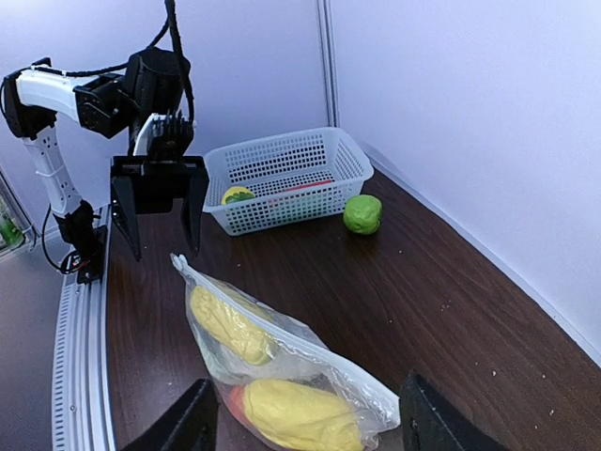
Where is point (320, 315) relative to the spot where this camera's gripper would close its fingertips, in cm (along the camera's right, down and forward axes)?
(2.3, 9.1, 39.9)

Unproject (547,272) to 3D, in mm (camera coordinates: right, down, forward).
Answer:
(419, 84, 438)

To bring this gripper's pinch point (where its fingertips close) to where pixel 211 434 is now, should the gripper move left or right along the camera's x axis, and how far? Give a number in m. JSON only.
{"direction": "left", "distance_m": 0.033}

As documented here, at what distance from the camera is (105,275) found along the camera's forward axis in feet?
1.978

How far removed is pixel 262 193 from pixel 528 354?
0.652 metres

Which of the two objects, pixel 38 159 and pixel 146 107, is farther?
pixel 38 159

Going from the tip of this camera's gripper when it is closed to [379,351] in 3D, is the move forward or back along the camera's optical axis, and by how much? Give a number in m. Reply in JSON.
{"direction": "forward", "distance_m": 0.337}

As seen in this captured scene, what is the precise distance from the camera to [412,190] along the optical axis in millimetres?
733

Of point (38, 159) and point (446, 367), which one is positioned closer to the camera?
point (446, 367)

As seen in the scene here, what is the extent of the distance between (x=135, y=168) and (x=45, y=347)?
1.611 feet

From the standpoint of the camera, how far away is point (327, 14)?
0.774 m

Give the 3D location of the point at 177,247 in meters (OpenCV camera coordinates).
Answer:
(-0.275, 0.052, 0.651)

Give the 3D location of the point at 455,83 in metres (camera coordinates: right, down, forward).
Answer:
(0.278, -0.259, 0.505)

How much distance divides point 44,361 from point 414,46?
0.969m

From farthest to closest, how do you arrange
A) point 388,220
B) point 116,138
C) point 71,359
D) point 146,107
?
point 116,138
point 388,220
point 71,359
point 146,107

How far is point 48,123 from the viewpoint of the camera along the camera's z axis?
1.428 ft

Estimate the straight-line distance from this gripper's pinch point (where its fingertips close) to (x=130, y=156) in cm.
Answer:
28.7

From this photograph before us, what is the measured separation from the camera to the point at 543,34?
30.7cm

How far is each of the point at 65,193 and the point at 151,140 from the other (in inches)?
17.92

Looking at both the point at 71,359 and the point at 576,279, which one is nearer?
the point at 576,279

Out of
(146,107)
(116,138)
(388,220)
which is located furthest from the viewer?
(116,138)

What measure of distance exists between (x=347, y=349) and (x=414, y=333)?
10.5cm

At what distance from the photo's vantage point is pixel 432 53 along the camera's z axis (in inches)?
20.67

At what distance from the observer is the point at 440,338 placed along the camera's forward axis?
0.429 metres

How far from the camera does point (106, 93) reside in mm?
304

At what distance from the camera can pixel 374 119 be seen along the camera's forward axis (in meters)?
0.798

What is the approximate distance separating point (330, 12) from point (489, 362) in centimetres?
91.3
